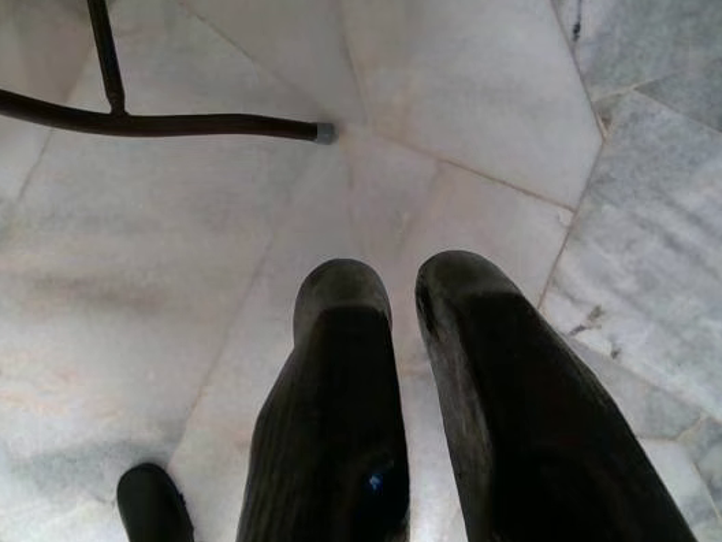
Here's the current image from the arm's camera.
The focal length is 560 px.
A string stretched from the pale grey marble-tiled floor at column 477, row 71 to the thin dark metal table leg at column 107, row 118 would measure 17.0 inches.
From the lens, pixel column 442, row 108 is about 26.9 inches away.
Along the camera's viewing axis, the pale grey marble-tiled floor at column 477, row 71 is 27.0 inches out.
